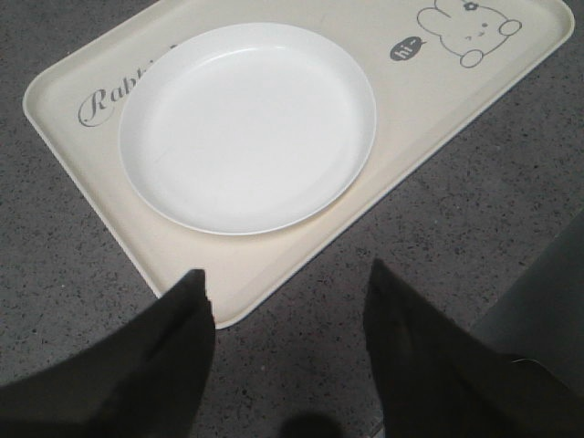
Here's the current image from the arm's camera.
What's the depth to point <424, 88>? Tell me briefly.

34.2cm from the camera.

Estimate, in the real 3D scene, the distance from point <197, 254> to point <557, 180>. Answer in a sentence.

They're about 24.3cm apart.

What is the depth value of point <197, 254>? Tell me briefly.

29.6cm, roughly.

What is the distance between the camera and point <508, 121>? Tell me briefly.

32.3cm or so.

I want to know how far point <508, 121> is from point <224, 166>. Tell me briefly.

approx 20.6cm

